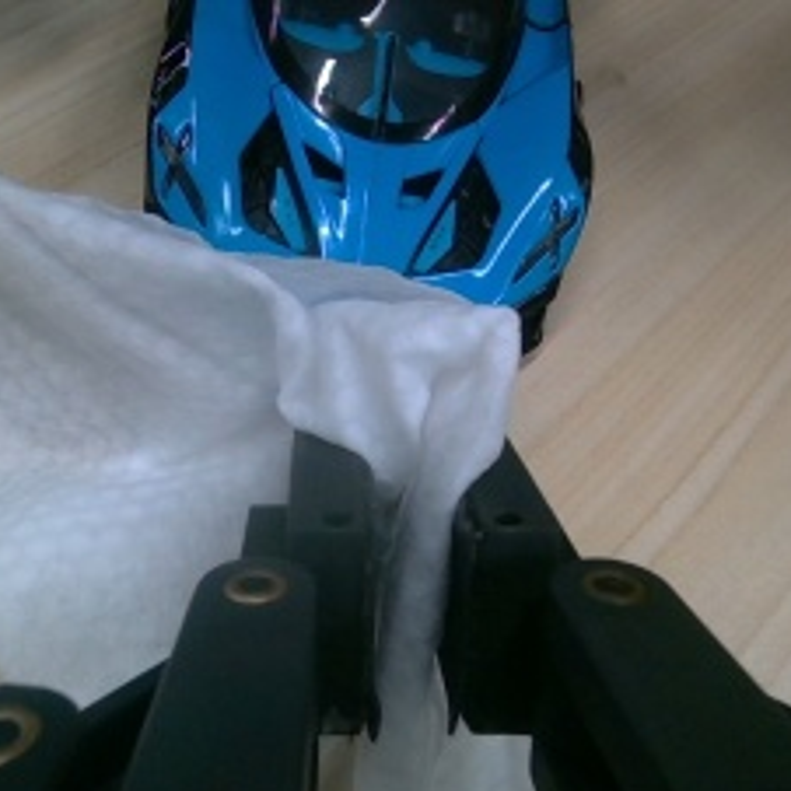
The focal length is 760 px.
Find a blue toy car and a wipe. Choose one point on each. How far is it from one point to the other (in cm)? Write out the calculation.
Blue toy car: at (365, 131), depth: about 11.2 cm
Wipe: at (47, 397), depth: about 9.4 cm
Offset across the image: about 5.7 cm
Depth offset = 11.2 - 9.4 = 1.8 cm
Distance = sqrt(offset across the image^2 + depth offset^2) = sqrt(5.7^2 + 1.8^2) = 6.0 cm
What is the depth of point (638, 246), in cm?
14.4
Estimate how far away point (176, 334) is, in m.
0.09
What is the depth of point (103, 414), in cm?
9.3
